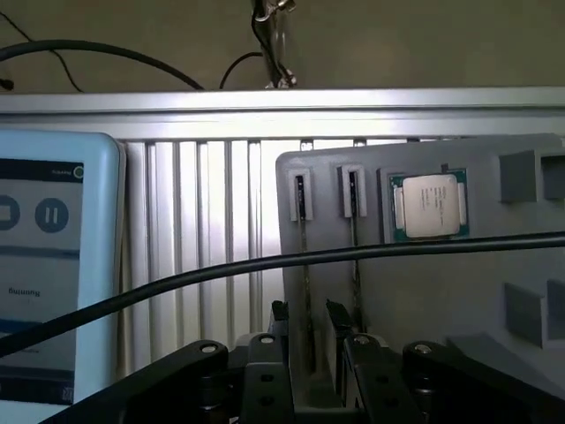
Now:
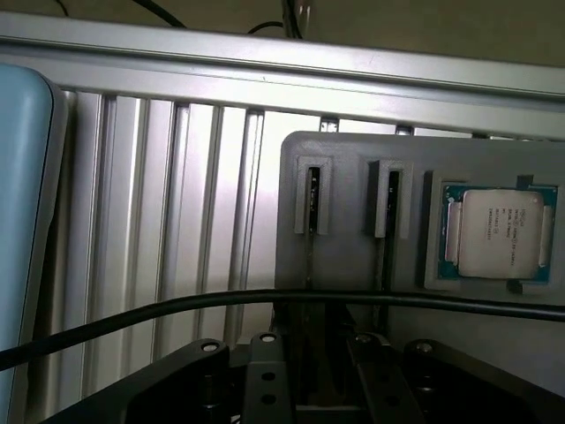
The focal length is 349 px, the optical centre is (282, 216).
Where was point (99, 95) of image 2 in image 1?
[142, 143]
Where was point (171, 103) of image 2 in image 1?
[194, 143]
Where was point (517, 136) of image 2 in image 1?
[439, 137]
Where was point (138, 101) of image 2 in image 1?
[170, 144]
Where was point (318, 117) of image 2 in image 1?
[298, 141]
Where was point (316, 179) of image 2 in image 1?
[301, 183]
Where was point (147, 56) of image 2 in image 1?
[174, 112]
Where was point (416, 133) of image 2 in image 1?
[368, 143]
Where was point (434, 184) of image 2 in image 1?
[382, 177]
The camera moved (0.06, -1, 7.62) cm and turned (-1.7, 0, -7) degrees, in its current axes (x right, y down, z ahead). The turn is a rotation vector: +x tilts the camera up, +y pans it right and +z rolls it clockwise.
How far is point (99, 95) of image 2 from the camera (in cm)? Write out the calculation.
In image 1: (142, 143)
Lens distortion: small
With the camera's turn undone = (142, 143) rotated by (1.7, 0, 7) degrees = (152, 115)
Disparity in x = 152 − 99 = 53 px
Pixels from centre = 152 − 282 = -130 px
Depth = (focal length × move right − pixels from centre × move ahead) / disparity = (349 × 0.06 − (-130) × 7.62) / 53 = (20.94 − (-990.6)) / 53 = 1011.54 / 53 = 19.1 cm
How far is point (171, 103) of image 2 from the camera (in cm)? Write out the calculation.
In image 1: (194, 143)
Lens distortion: small
With the camera's turn undone = (194, 143) rotated by (1.7, 0, 7) degrees = (204, 122)
Disparity in x = 204 − 171 = 33 px
Pixels from centre = 204 − 282 = -78 px
Depth = (focal length × move right − pixels from centre × move ahead) / disparity = (349 × 0.06 − (-78) × 7.62) / 33 = (20.94 − (-594.36)) / 33 = 615.3 / 33 = 18.6 cm
